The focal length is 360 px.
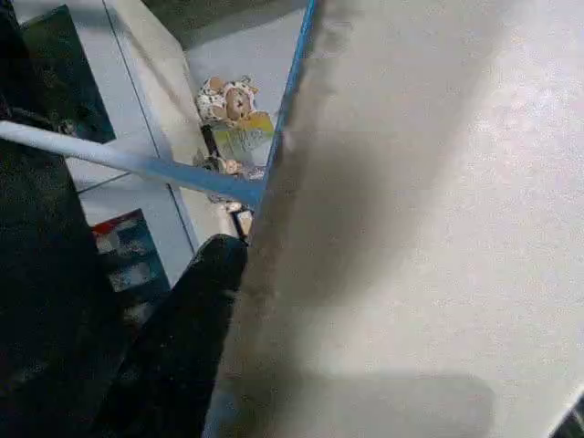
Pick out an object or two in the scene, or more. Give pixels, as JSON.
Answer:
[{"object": "white tabletop", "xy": [438, 201]}]

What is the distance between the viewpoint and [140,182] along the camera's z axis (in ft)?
1.906
